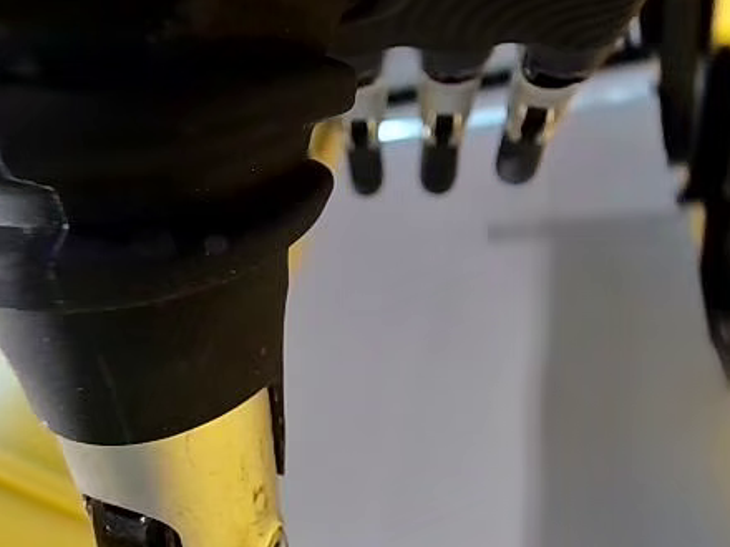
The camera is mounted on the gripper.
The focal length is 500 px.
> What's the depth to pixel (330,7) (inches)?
2.5 in
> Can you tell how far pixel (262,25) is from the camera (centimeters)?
5.7 cm
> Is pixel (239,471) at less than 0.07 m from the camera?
no
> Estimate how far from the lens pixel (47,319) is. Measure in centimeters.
6.7 cm
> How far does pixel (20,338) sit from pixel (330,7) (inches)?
2.4 in
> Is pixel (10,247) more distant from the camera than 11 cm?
no
